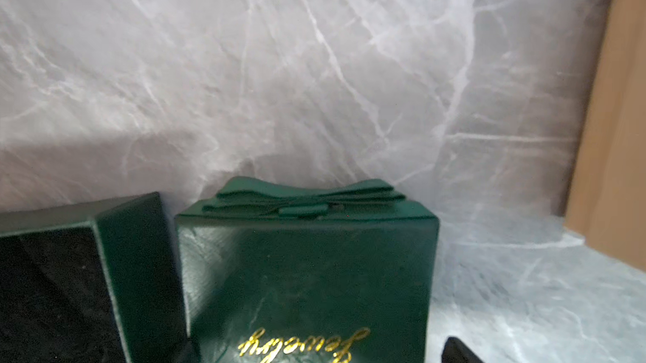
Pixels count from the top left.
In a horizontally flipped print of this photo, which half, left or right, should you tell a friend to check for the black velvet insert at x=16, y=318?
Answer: right
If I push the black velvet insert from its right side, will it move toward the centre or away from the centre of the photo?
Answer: away from the centre
